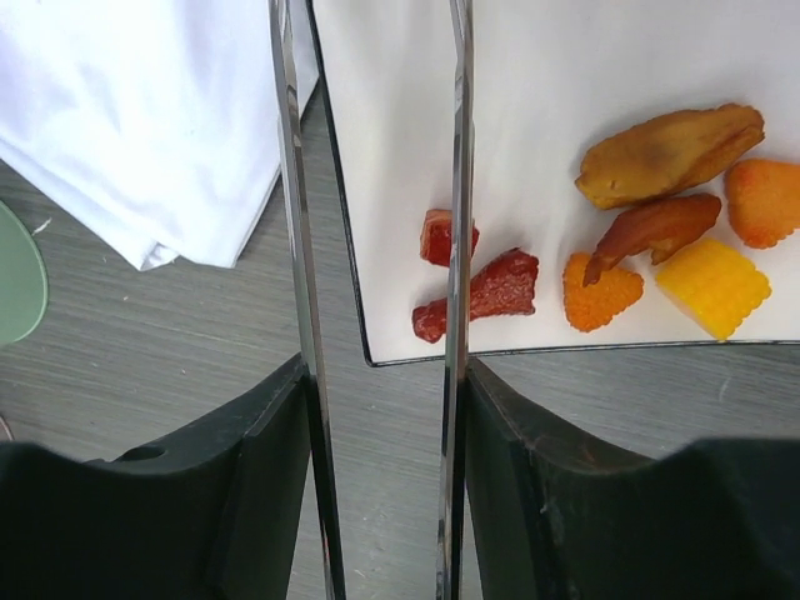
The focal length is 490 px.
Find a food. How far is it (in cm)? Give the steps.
Location: (600, 290)
Edges: (562, 284), (625, 308)
Apparent span = √((625 − 562)² + (308 − 284)²) = 67 px
Real span ≈ 2.8 cm
Distance = focal length × real span / apparent span = 490 × 2.8 / 67 = 20.5 cm
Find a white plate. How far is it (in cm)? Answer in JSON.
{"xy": [375, 150], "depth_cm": 21.7}
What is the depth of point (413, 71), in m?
0.204
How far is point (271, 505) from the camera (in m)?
0.095
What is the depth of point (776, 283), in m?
0.204
